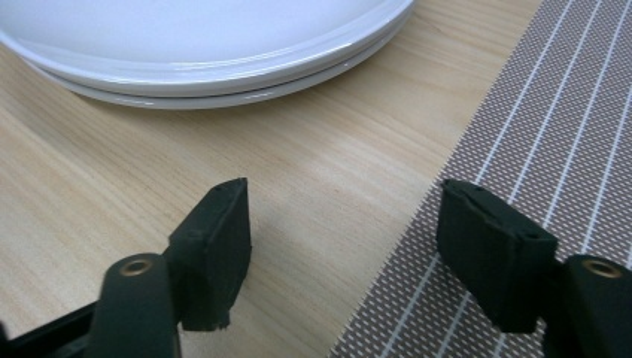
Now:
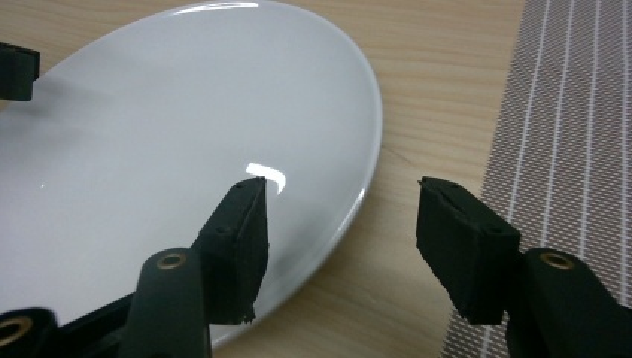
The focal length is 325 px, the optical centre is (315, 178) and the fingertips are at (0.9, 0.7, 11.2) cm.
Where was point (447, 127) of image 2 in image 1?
[484, 16]
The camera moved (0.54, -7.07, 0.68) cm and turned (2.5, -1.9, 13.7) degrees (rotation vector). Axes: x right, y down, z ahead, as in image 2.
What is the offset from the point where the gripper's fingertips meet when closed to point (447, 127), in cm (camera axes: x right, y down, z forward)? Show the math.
In image 1: (484, 16)
Lens distortion: small
Without the rotation = (484, 16) rotated by (-2.5, 1.9, -13.7) degrees = (452, -5)
Disparity in y = -5 - 127 = -132 px
Pixels from centre = -5 - 178 = -183 px
Depth = (focal length * move down - pixels from centre * move ahead) / disparity = (325 * (-7.07) - (-183) * 0.68) / (-132) = (-2297.75 - (-124.44)) / (-132) = -2173.31 / (-132) = 16.5 cm
Right of the camera = (x - centre x) * depth / focal length = (447 - 315) * 16.5 / 325 = 6.7 cm
Down from the camera = (y - centre y) * depth / focal length = (127 - 178) * 16.5 / 325 = -2.6 cm
Offset = (right, down, depth) - fingertips = (6.7, -2.6, 16.5) - (0.9, 0.7, 11.2) = (5.8, -3.3, 5.3) cm
If I closed now, would that point be between the fingertips? no
